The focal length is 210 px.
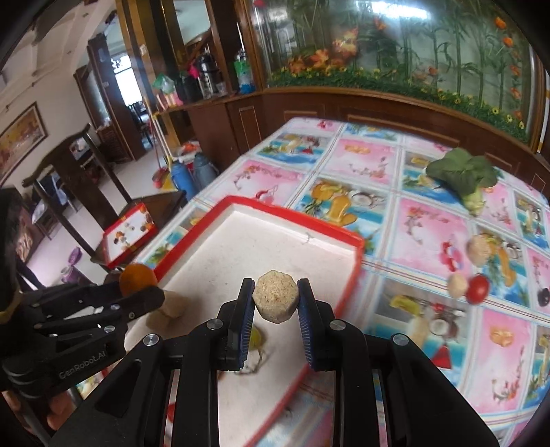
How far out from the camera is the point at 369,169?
338mm

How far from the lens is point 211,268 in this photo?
0.810 ft

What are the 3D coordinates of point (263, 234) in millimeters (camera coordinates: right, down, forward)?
(-13, 7, 271)

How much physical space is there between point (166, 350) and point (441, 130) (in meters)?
1.269

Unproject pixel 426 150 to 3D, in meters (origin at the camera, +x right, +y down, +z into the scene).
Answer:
(0.317, -0.164, 0.332)

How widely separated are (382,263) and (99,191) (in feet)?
3.487

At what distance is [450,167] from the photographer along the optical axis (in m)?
0.245

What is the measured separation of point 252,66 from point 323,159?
1.096 meters

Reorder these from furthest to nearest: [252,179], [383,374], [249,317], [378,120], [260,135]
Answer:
1. [260,135]
2. [378,120]
3. [252,179]
4. [249,317]
5. [383,374]

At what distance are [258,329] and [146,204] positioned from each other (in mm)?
911

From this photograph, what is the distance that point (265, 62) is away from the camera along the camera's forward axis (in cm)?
102.6

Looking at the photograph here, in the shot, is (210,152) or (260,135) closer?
(260,135)

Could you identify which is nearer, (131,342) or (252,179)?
(131,342)

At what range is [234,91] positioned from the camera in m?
1.193

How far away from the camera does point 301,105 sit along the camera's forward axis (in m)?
1.088

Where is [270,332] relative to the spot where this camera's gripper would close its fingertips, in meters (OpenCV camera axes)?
(-0.004, 0.061, 0.055)

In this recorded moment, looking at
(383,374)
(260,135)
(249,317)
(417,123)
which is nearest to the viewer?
(383,374)

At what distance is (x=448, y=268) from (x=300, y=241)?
193mm

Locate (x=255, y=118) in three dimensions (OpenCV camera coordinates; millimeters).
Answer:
(-119, -737, 1260)

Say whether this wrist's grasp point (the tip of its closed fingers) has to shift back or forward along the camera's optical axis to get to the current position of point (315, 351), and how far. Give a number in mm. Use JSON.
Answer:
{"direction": "back", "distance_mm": 67}

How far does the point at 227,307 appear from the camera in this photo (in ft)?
0.295

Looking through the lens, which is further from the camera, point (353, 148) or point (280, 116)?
point (280, 116)

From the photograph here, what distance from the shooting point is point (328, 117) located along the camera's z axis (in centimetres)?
106.9

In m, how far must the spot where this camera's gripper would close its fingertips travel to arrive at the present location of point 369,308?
0.116

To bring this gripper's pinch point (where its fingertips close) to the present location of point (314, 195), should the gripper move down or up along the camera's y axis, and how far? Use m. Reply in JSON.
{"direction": "up", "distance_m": 0.087}

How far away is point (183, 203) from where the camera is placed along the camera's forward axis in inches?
35.42

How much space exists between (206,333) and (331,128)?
19.37 inches
